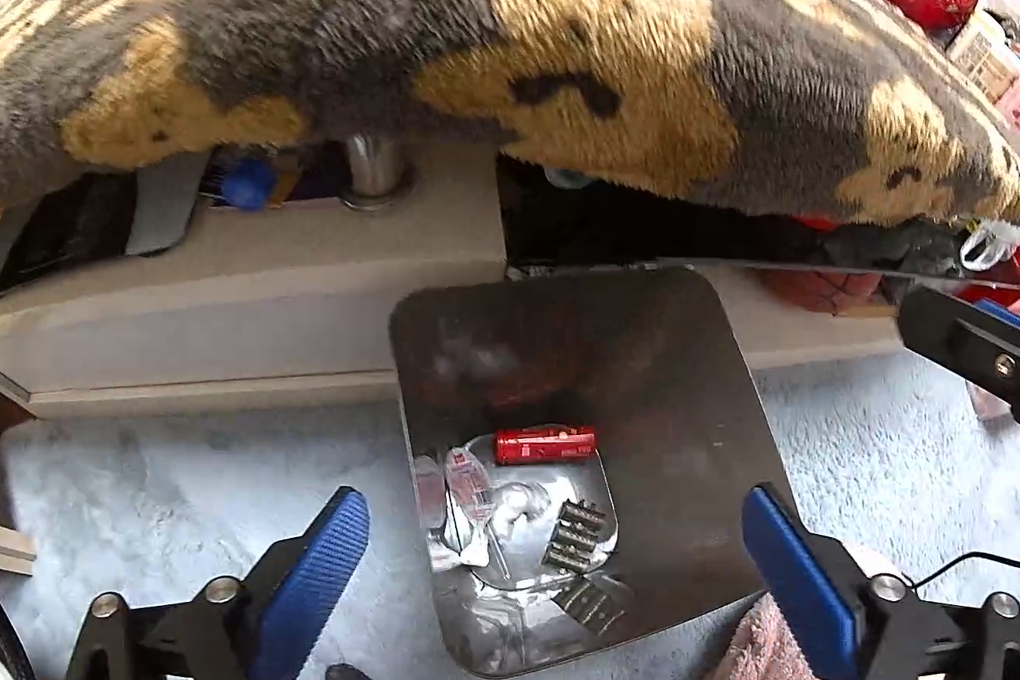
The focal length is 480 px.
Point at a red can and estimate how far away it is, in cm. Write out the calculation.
Pixel: (546, 444)
Opposite edges: (495, 448), (595, 441)
Apparent size = √((595 - 495)² + (448 - 441)²) = 100 px
Actual size ≈ 9.2 cm
Distance from the camera = focal length · actual size / apparent size = 480 · 9.2 / 100 = 44.2 cm
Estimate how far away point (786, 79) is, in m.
0.14
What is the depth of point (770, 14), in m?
0.15
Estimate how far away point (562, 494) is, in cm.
41.9
